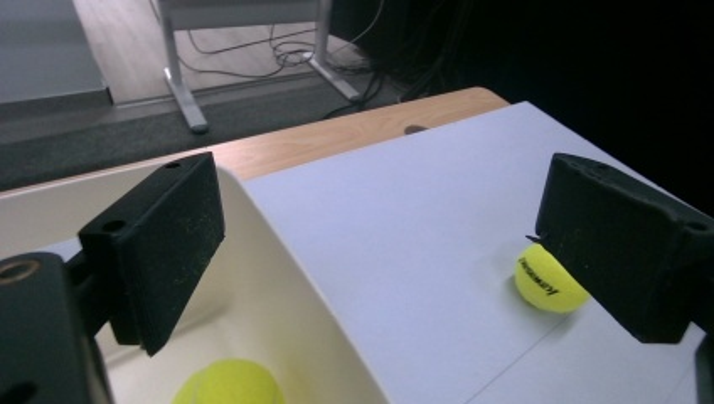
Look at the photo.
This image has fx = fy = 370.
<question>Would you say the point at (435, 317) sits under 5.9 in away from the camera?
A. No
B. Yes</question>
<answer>A. No</answer>
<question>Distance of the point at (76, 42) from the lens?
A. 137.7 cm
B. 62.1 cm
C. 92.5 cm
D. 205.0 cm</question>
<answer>A. 137.7 cm</answer>
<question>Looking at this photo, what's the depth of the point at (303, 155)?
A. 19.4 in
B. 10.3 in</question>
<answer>A. 19.4 in</answer>
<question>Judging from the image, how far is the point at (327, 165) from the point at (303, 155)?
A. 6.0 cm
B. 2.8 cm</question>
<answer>A. 6.0 cm</answer>
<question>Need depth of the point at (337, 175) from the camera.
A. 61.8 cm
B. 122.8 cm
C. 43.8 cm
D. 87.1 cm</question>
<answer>C. 43.8 cm</answer>
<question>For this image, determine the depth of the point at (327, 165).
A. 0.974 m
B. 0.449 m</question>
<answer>B. 0.449 m</answer>
